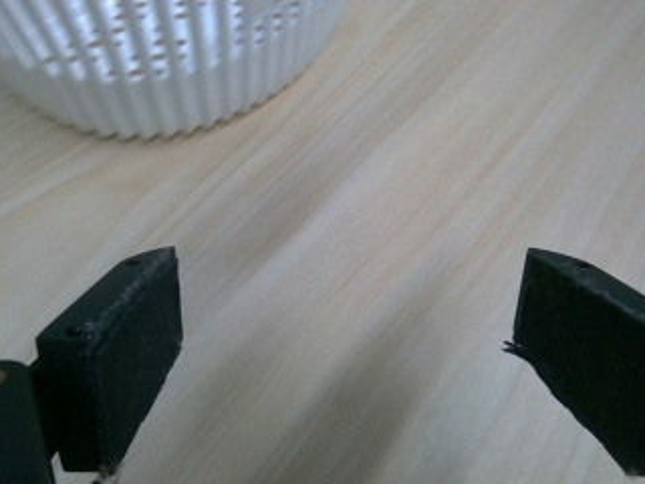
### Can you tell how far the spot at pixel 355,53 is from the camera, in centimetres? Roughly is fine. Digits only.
20

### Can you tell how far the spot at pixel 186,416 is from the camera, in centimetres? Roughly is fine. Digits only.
12

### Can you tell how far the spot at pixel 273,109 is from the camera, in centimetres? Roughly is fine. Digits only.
18

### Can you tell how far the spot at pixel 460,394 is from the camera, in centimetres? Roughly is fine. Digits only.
13

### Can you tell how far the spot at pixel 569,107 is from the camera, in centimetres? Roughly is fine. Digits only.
19

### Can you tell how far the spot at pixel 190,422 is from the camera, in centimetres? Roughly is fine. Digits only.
12

